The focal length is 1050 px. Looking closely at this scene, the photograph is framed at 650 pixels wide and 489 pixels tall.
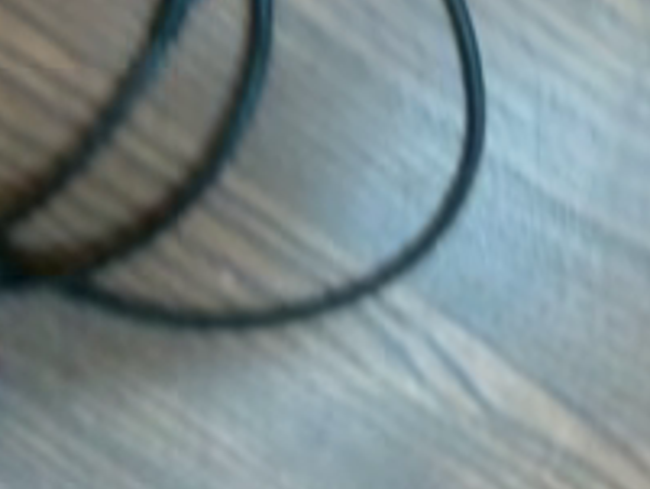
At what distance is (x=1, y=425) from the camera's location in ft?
0.850

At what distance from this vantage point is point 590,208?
26.9 cm

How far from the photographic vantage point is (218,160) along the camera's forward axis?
25.3 centimetres

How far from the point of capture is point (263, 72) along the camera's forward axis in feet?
0.824

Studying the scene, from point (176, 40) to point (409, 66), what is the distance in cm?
5.6

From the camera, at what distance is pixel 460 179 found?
0.263 m

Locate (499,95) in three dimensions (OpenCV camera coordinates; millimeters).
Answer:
(44, -37, 262)

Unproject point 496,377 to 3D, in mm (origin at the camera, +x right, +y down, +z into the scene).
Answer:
(45, 35, 273)

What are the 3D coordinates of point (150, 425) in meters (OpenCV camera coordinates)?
(-0.043, 0.045, 0.264)

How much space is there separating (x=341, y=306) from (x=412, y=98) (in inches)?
2.15

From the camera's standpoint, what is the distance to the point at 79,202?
9.96 inches

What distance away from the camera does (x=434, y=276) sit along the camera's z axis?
267 mm

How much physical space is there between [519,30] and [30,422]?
0.154 m

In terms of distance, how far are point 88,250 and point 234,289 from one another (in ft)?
0.118

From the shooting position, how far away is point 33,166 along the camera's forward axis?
0.821 feet

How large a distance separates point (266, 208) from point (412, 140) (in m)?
0.040

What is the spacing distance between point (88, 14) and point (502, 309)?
12.5cm

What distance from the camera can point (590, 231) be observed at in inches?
10.64
